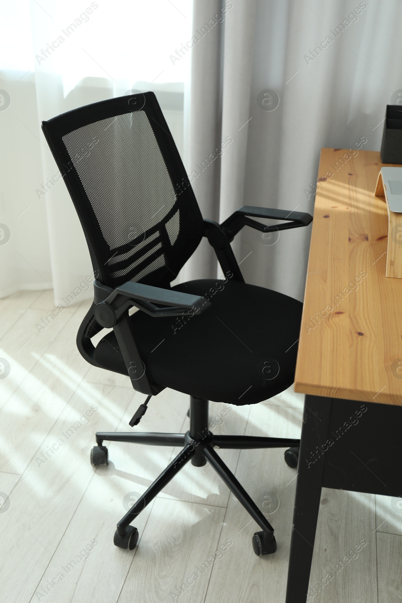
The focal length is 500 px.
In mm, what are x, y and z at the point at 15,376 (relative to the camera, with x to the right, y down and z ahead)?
(-787, 319, 2125)

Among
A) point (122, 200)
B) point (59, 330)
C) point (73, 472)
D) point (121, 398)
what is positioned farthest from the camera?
point (59, 330)

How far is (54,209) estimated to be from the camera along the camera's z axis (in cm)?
239

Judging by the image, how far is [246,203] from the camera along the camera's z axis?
227 cm

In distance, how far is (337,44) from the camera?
1.85 m

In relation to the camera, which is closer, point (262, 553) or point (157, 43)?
point (262, 553)

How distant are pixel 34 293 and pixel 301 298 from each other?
4.67 feet

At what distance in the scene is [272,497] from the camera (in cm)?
162

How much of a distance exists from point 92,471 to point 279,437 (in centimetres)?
67

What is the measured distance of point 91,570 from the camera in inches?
55.2

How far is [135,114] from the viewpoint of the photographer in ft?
4.64

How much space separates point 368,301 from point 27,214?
6.64ft

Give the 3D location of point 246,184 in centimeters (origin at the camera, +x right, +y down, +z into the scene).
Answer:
(20, -52, 224)

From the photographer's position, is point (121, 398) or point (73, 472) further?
point (121, 398)

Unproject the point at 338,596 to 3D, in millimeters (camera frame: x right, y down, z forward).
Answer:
(371, 794, 1347)

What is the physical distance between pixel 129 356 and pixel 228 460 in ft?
2.27

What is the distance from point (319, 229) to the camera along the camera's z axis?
1389 millimetres

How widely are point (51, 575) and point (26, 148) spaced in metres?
1.89

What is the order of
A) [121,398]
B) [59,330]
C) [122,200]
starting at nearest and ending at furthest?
[122,200], [121,398], [59,330]

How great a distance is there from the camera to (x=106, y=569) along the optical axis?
141cm

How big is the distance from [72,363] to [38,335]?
292 mm

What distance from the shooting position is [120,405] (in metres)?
1.99

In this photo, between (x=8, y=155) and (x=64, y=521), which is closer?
(x=64, y=521)
